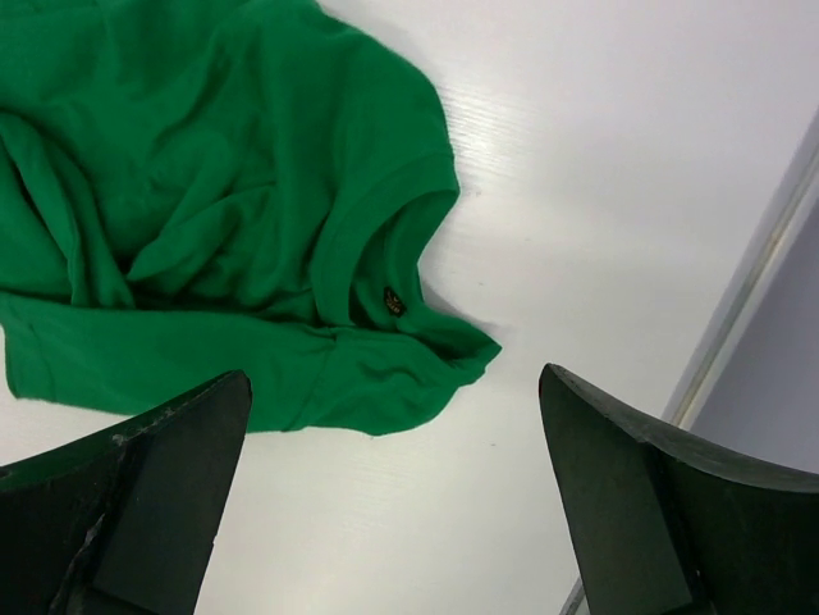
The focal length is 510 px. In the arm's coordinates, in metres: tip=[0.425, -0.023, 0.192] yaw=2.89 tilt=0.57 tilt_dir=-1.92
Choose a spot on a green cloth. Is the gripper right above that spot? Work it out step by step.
Green cloth: at (228, 185)
Spot straight below the gripper: (387, 266)
Gap right in the picture ~ -0.085 m
Gap up in the picture ~ 0.047 m
Picture right, in the arm's axes = (cos(yaw), sin(yaw)) = (cos(2.89), sin(2.89)) = (-0.969, 0.249)
Picture up, in the arm's axes = (-sin(yaw), cos(yaw)) = (-0.249, -0.969)
Move = gap right * picture right + gap up * picture up = -0.085 * (-0.969, 0.249) + 0.047 * (-0.249, -0.969) = (0.071, -0.067) m
Goal = tip + move = (0.425, -0.023) + (0.071, -0.067) = (0.496, -0.090) m
Distance to move = sqrt(0.071**2 + (-0.067)**2) = 0.098 m
Lined up (within 0.02 m)? 0.098 >= 0.02, so no
